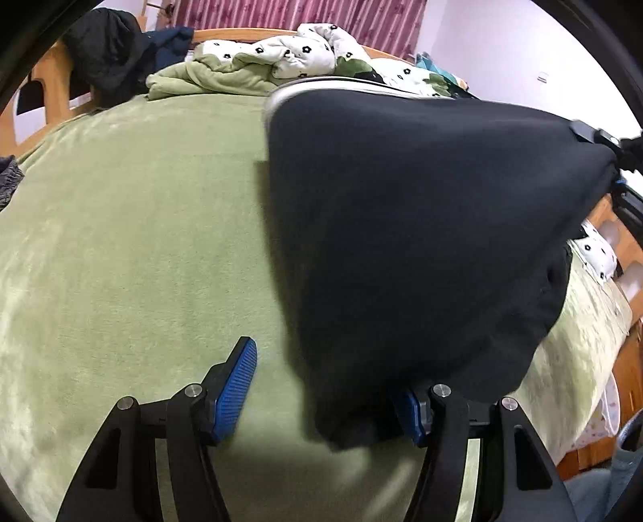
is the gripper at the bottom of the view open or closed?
it's open
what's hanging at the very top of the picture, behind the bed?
a pinkish patterned curtain
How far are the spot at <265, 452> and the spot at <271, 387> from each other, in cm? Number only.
3.1
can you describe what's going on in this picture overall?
it's a bedroom scene looking down at a wooden-framed bed with a light green cover. a dark piece of fabric is held up over the bed by a gripper on the right, and two black fingers with blue pads show at the bottom. bunched-up bedding and dark clothes sit near the head of the bed, with a patterned curtain behind.
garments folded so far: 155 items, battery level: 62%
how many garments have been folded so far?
155 items have been folded so far.
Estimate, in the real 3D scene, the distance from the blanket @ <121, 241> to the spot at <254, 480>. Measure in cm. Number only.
17.0
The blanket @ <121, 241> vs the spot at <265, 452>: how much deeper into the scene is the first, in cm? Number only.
5.1
